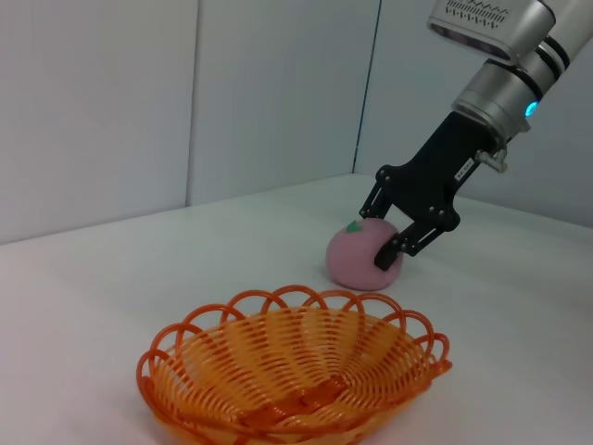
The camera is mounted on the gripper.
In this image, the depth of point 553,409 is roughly 33 cm.
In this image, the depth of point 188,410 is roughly 28 cm.
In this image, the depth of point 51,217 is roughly 51 cm.
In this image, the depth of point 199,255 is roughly 50 cm.
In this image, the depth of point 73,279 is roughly 43 cm.
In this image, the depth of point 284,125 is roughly 74 cm.
